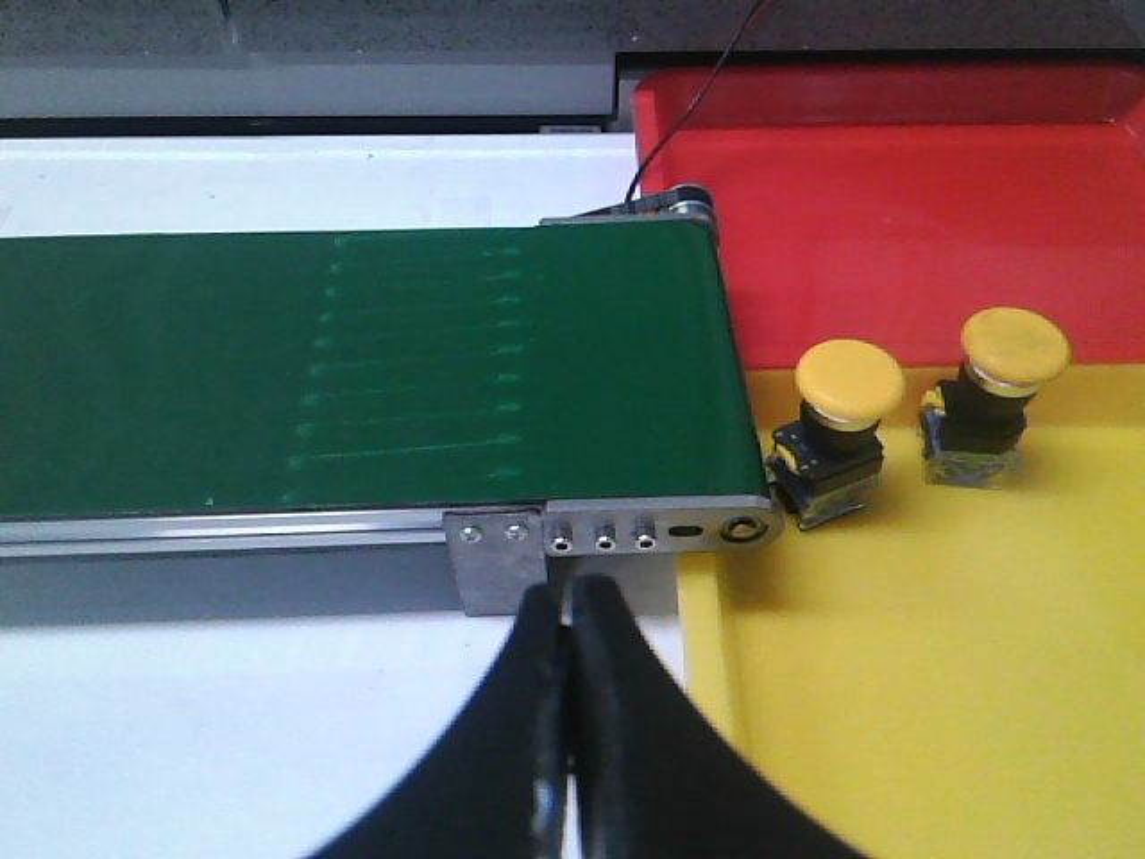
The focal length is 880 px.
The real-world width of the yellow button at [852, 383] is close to 1.5 inches.
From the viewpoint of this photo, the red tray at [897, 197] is 20.1 inches away.
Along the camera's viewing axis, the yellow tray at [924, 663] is 12.8 inches out.
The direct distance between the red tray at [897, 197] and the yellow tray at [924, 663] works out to 11.4 inches.
